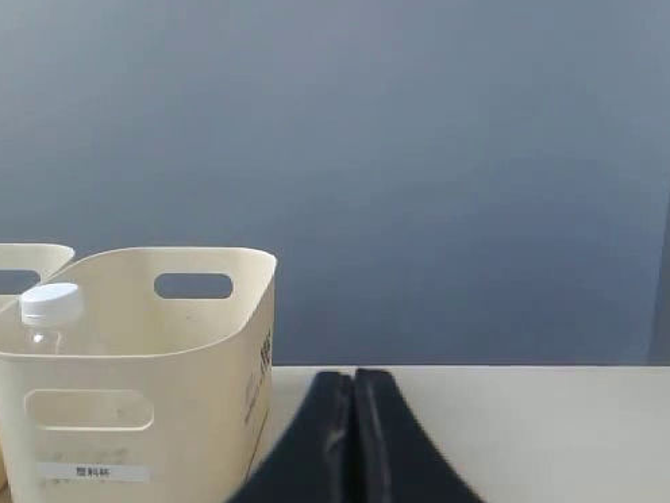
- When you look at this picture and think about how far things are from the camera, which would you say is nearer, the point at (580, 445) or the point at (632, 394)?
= point at (580, 445)
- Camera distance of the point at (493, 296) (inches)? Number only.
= 37.9
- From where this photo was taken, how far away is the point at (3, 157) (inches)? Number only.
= 36.3
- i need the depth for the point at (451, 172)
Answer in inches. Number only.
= 35.8
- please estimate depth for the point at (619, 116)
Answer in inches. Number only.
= 34.8
